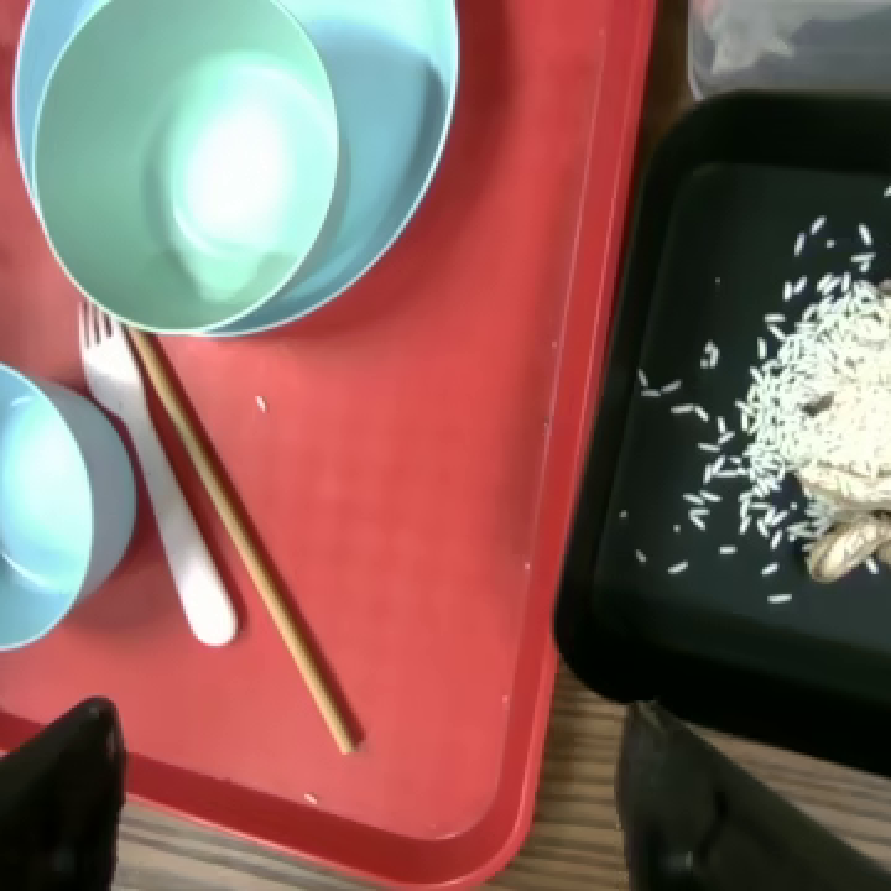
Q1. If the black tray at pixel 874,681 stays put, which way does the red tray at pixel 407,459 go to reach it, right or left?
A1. Right

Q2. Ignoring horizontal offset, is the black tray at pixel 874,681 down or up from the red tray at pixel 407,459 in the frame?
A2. Down

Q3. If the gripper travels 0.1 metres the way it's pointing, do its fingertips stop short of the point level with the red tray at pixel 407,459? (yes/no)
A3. Yes

